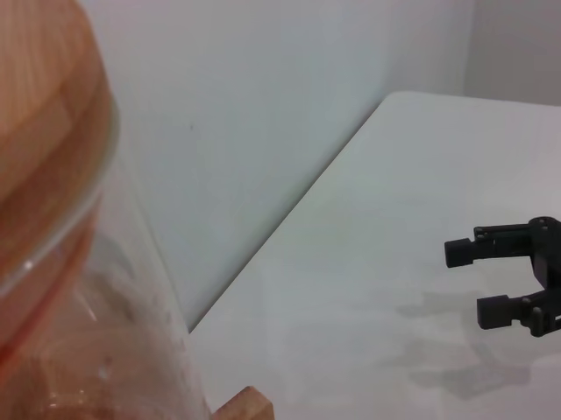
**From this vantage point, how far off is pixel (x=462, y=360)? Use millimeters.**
about 405 millimeters

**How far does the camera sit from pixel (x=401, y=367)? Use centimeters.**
about 40.4 centimeters

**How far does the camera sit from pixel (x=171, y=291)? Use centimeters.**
about 43.4 centimeters

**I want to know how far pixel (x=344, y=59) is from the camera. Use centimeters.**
about 61.9 centimeters

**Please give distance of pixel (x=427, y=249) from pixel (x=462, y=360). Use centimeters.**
about 12.8 centimeters

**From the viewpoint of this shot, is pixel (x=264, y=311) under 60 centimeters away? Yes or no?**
yes

